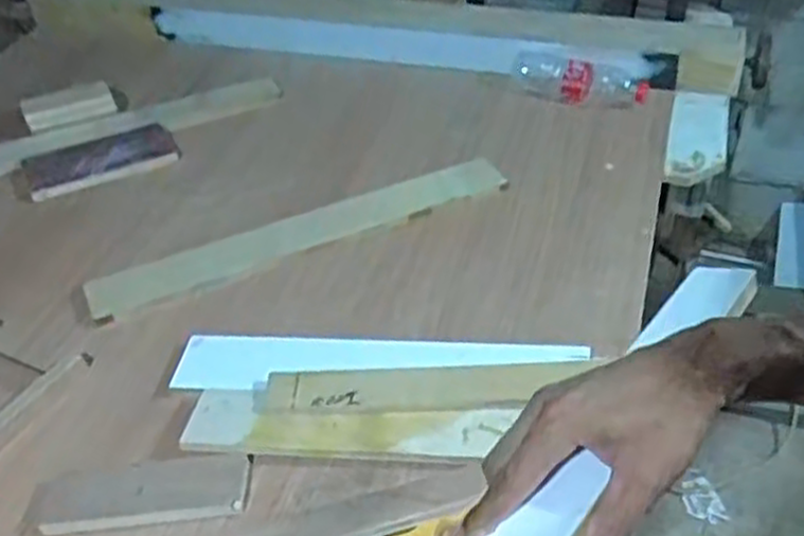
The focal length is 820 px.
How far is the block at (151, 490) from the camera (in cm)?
80.8
